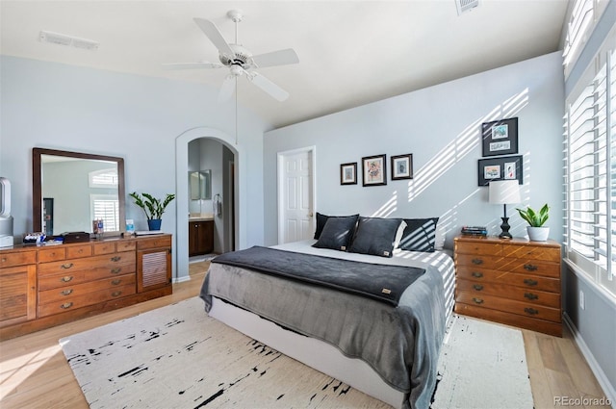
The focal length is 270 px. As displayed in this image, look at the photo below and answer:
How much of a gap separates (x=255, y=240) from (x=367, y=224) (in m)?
2.82

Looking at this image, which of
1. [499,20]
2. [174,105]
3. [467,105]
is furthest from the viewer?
[174,105]

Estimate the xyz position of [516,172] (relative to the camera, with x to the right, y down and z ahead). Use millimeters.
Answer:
(2252, -343, 2881)

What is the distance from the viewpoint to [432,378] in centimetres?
148

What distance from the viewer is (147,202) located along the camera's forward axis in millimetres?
3779

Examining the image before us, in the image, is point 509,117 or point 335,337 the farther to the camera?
point 509,117

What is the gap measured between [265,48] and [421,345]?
11.3 ft

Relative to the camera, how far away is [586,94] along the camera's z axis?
2.04m

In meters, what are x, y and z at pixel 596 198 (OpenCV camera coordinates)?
(2.01, -0.04, 1.86)

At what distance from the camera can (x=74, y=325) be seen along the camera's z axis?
267 cm

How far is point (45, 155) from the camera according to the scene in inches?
121

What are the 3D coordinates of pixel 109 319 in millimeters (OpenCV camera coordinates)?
(-2104, 1212, 2822)

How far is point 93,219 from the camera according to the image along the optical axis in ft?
11.1

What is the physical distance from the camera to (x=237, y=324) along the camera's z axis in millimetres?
2518

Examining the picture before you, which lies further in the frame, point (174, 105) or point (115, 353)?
point (174, 105)

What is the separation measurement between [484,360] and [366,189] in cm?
252

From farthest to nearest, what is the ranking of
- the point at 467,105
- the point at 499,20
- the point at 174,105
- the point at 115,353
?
the point at 174,105 > the point at 467,105 > the point at 499,20 > the point at 115,353

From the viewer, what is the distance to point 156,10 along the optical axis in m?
2.64

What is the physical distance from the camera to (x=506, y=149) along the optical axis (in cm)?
292

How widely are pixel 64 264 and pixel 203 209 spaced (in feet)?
12.9

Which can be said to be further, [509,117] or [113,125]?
[113,125]

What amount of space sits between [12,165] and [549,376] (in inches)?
204

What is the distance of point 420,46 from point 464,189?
174 cm
